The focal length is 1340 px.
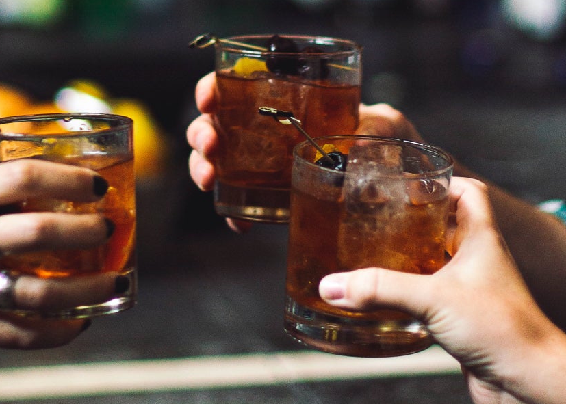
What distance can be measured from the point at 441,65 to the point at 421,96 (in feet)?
0.31

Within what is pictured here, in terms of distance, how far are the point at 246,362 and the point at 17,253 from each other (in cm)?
44

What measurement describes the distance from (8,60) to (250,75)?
5.41 feet

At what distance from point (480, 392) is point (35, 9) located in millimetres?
2011

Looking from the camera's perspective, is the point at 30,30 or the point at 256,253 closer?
the point at 256,253

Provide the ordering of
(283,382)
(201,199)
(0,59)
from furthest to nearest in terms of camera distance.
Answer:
(0,59), (201,199), (283,382)

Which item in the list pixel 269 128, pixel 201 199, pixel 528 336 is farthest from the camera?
pixel 201 199

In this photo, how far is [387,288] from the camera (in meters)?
0.64

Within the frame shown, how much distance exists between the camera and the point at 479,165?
1.67 meters

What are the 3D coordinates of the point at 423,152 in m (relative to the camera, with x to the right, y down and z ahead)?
(0.07, -0.03, 0.70)

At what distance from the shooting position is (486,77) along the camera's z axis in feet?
8.21

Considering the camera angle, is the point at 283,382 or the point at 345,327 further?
the point at 283,382

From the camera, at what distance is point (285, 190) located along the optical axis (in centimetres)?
81

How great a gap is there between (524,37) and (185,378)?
1555mm

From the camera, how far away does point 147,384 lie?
1.01 meters

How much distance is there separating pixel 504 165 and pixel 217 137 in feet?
2.92

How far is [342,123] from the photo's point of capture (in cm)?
81

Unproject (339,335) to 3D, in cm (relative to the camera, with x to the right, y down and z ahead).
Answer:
(3, 7, 72)

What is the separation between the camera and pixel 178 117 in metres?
2.54

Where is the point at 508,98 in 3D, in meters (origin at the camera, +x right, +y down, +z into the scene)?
(0.39, -0.18, 2.35)

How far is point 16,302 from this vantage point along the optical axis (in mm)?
655

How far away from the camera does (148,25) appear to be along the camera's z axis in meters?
2.64

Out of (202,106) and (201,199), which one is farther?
(201,199)
